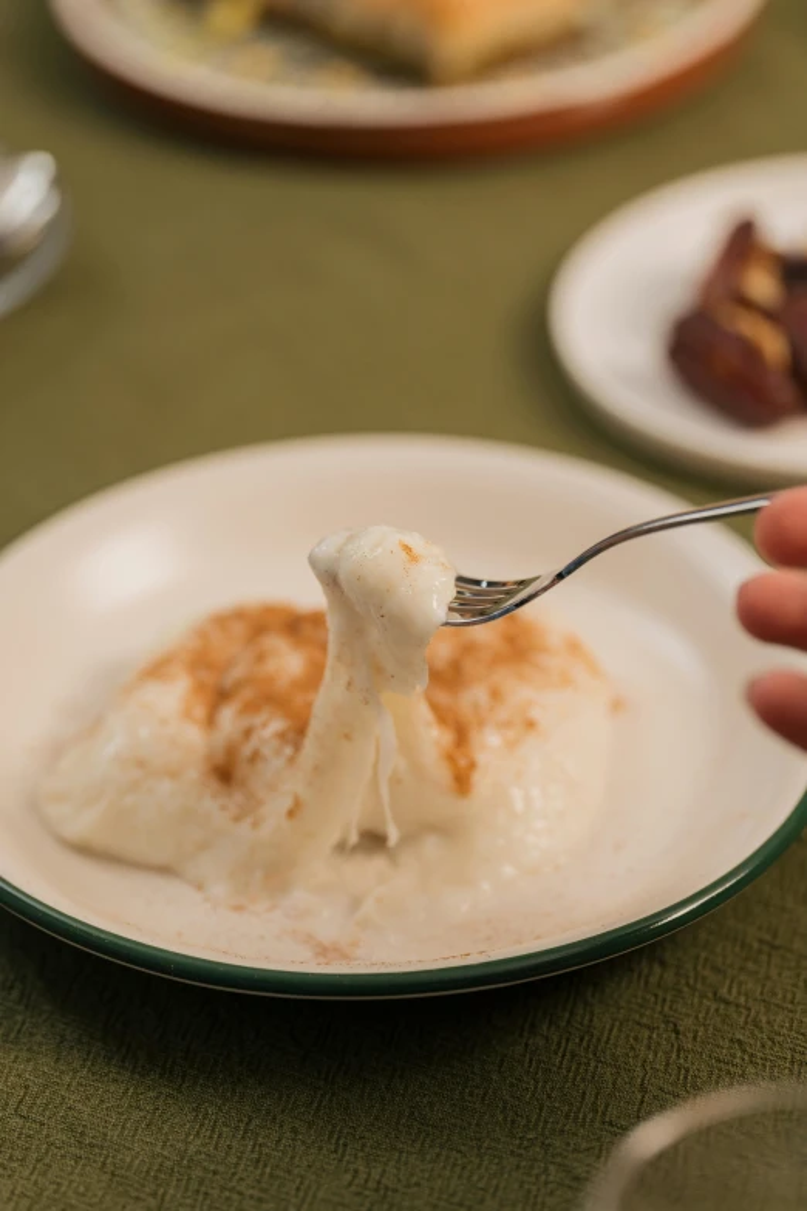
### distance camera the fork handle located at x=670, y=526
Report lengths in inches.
19.4 inches.

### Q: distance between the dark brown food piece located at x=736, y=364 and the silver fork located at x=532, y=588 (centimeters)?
19.9 centimeters.

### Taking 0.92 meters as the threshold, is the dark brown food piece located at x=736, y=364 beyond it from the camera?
No.

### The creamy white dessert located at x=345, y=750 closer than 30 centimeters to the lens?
No.

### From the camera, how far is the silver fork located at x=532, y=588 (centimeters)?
50.0 centimeters.

